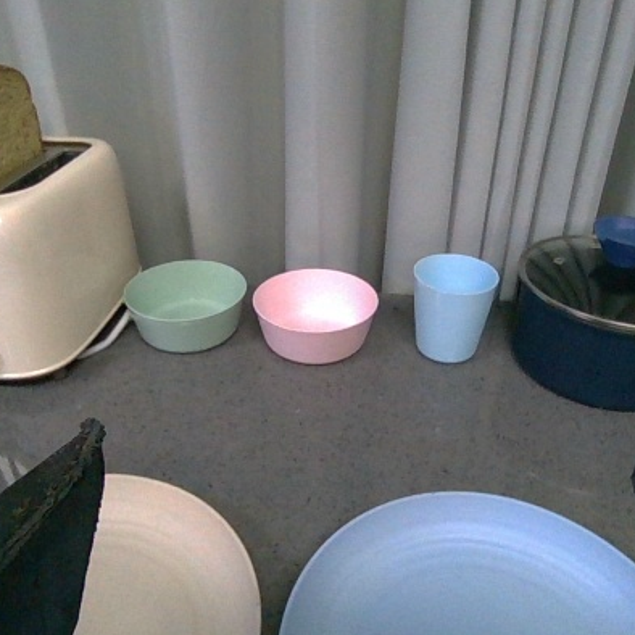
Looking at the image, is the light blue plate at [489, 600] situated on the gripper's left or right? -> Right.
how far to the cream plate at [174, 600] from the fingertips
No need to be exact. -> 32 centimeters.
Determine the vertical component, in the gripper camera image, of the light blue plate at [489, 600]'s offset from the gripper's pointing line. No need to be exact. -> 27 centimeters down.
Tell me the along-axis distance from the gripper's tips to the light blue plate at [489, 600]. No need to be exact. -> 16 centimeters.
